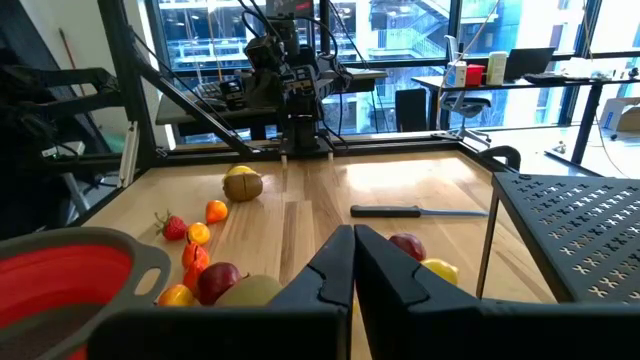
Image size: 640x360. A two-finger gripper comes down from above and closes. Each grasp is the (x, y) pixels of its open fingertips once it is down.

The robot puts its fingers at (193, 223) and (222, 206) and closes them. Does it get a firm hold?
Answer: No

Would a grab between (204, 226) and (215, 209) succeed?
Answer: Yes

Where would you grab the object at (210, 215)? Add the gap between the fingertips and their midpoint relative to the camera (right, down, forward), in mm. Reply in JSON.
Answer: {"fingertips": [[202, 221], [230, 212]], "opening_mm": 45, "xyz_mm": [-169, 56, 498]}

